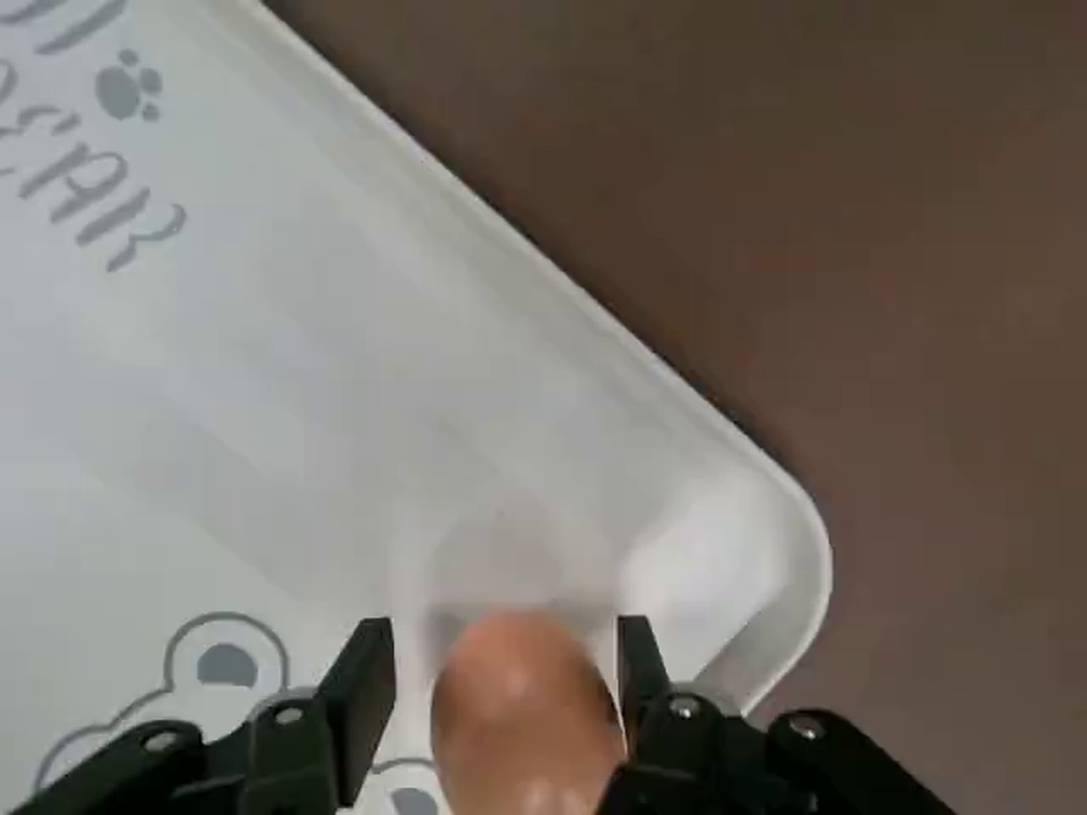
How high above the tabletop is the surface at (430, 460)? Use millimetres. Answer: It's 0mm up.
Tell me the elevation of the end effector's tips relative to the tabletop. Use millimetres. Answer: The drop is 17mm.
